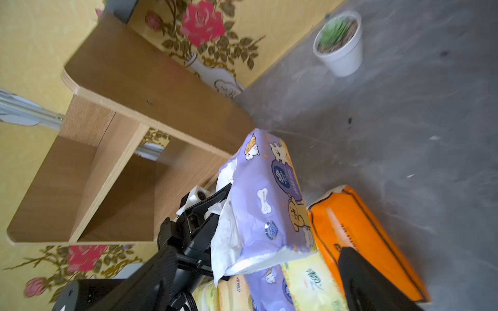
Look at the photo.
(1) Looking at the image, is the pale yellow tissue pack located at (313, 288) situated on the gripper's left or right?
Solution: right
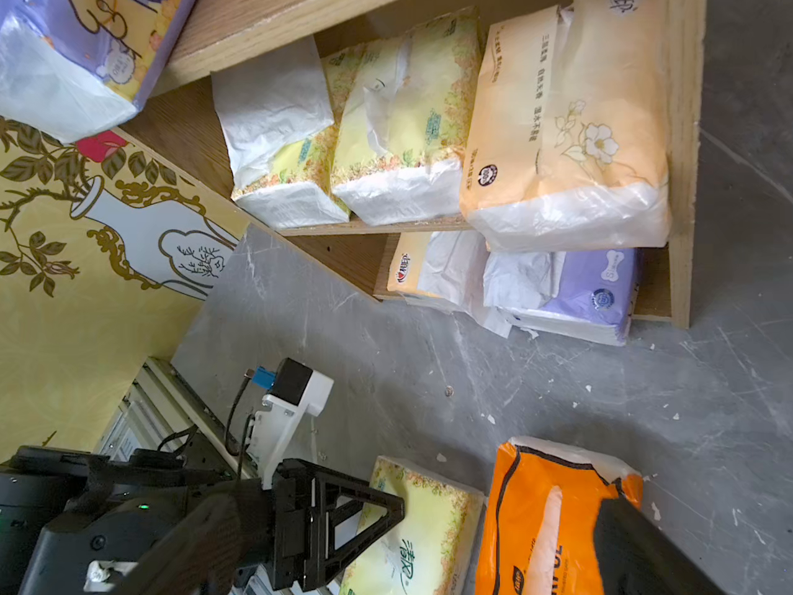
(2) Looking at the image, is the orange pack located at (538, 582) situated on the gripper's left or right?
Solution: right
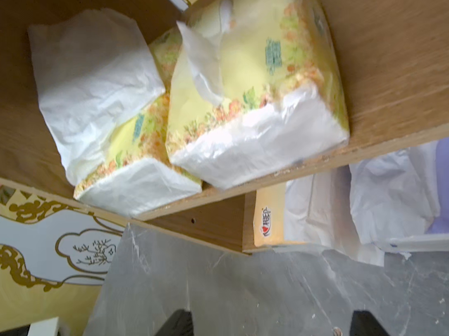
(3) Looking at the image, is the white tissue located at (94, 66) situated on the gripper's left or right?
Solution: left
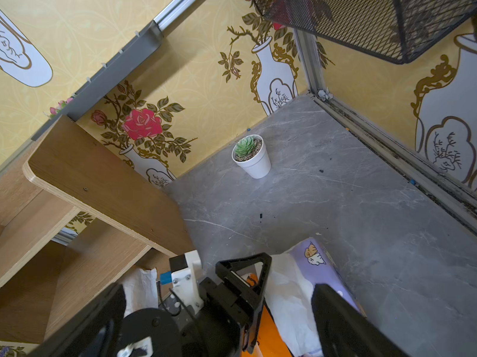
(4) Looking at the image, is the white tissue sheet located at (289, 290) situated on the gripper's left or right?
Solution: right
